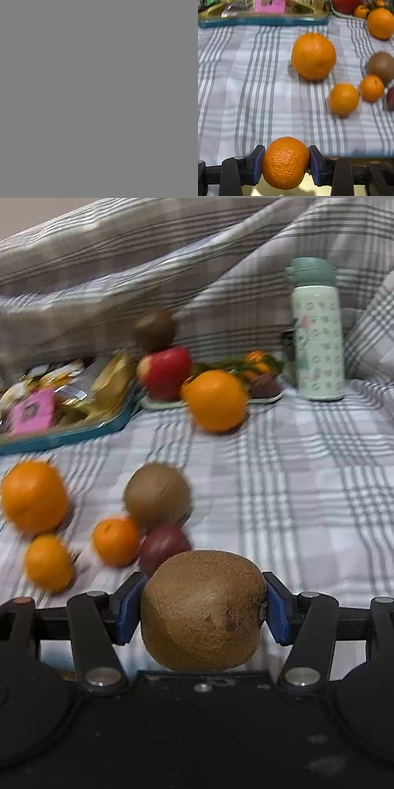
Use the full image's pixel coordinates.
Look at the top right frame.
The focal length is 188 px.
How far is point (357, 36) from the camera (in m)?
0.368
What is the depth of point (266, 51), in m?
0.320
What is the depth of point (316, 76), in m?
0.265
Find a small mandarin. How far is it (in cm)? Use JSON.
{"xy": [285, 162], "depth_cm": 12.0}
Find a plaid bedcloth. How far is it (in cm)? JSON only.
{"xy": [210, 92], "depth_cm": 26.4}
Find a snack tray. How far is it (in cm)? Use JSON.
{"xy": [260, 21], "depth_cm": 35.6}
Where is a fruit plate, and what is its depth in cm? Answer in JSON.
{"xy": [339, 14], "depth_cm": 40.2}
